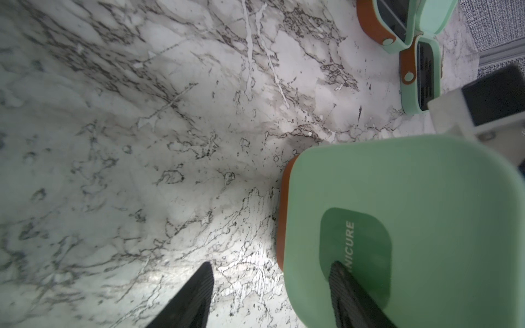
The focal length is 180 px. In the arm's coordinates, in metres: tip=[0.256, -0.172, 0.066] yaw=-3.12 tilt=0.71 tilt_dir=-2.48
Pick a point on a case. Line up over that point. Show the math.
Case: pixel (403, 24)
Where the gripper would land: (226, 233)
Error right in the picture ~ 0.241 m
Error up in the picture ~ 0.215 m
Picture right, in the arm's axes = (cos(yaw), sin(yaw)) = (cos(-3.12), sin(-3.12)) = (-1.000, -0.022)
Picture up, in the arm's axes = (-sin(yaw), cos(yaw)) = (0.022, -1.000)
Move = error right * picture right + error up * picture up = 0.241 * (-1.000, -0.022) + 0.215 * (0.022, -1.000) = (-0.236, -0.220) m
New position = tip + move = (0.256, -0.172) + (-0.236, -0.220) = (0.020, -0.392) m
Distance to move = sqrt((-0.236)**2 + (-0.220)**2) = 0.323 m
Lined up before moving (within 0.02 m)? 0.323 >= 0.02, so no
